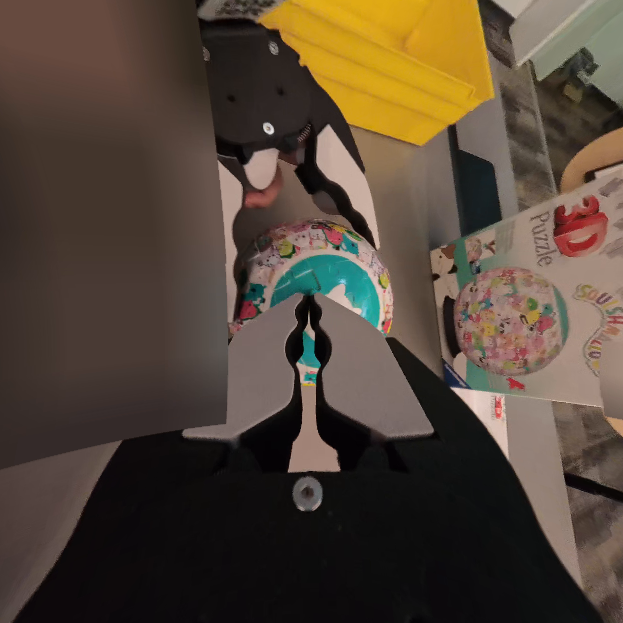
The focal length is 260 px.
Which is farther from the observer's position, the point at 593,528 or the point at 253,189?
the point at 593,528

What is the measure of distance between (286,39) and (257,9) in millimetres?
157

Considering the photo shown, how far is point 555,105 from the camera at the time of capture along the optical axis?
250.9cm

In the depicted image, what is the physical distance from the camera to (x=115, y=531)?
48mm

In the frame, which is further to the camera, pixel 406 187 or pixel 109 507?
pixel 406 187

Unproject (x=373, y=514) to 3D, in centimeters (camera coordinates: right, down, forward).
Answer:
(1.1, 3.7, 4.7)

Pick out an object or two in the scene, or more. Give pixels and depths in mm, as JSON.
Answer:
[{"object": "puzzle box", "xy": [539, 303], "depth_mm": 259}, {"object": "yellow bin", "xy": [387, 67], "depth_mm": 271}, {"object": "puzzle ball", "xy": [354, 269], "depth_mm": 161}]

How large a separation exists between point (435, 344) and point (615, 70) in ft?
14.633

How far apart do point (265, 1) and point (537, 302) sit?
312mm

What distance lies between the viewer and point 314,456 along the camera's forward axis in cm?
26.6

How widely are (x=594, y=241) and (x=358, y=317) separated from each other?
25.8 centimetres

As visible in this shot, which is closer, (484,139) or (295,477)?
(295,477)

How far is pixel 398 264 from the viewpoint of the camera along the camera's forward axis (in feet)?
1.156

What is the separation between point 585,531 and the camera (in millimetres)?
1631

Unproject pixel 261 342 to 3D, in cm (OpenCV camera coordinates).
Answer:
(-1.8, 1.1, 9.5)

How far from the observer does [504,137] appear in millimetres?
521

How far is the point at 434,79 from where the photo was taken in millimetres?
288

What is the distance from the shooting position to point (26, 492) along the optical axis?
0.178 meters
